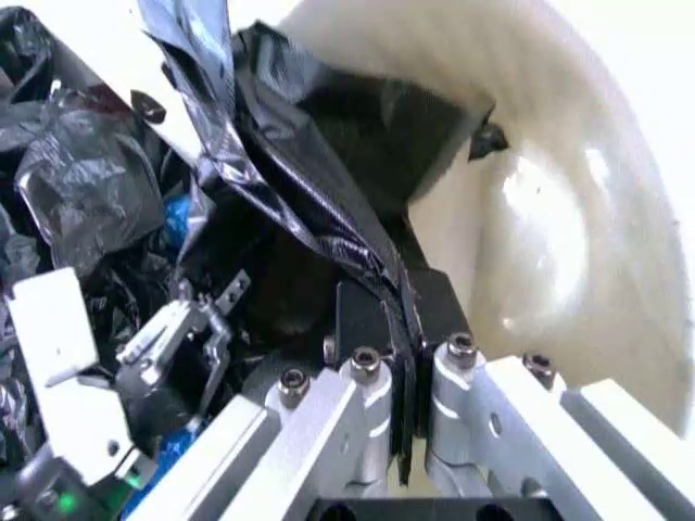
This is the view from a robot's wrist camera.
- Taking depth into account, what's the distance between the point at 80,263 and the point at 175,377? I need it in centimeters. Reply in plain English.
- Straight-line distance, the point at 80,263 to the point at 175,377: 48.8 centimeters.
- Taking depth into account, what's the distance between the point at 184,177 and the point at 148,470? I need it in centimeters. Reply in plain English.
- Straight-line distance, the point at 184,177 to the point at 148,470: 65.3 centimeters.
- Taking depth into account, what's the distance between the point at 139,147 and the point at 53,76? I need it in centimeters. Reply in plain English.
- Straight-line distance, the point at 139,147 to the point at 53,76: 34.7 centimeters.
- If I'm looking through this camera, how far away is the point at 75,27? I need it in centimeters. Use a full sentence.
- Measured from the camera, the point at 75,27 is 56.6 centimeters away.
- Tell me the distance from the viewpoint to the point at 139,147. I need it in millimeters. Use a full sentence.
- In this image, the depth of the point at 139,147 is roughly 665 millimeters.
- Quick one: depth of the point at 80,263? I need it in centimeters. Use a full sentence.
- In this image, the depth of the point at 80,263 is roughly 56.0 centimeters.
